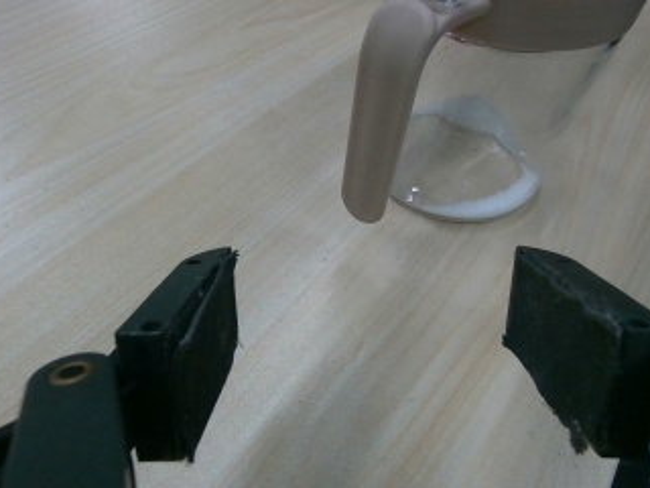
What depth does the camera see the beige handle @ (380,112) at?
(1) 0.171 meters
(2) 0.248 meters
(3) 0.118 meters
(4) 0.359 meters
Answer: (3) 0.118 meters
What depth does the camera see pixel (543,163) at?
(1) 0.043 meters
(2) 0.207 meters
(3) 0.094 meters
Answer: (2) 0.207 meters
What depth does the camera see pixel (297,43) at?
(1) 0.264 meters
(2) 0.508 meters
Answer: (1) 0.264 meters
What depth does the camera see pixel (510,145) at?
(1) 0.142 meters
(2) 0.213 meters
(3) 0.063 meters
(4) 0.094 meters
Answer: (2) 0.213 meters
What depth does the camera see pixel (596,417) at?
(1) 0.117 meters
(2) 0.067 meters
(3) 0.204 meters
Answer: (2) 0.067 meters
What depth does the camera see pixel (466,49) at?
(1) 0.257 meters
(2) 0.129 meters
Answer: (2) 0.129 meters
